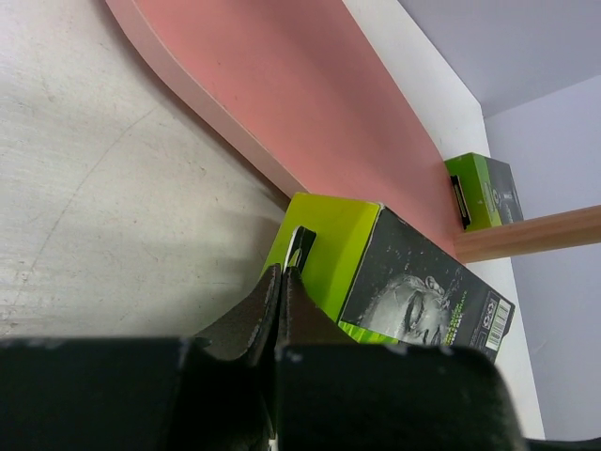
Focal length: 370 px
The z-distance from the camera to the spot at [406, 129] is 0.328m.
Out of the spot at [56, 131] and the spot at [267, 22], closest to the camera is the spot at [56, 131].
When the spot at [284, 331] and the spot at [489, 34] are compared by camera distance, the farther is the spot at [489, 34].
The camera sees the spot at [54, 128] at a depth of 0.142m.
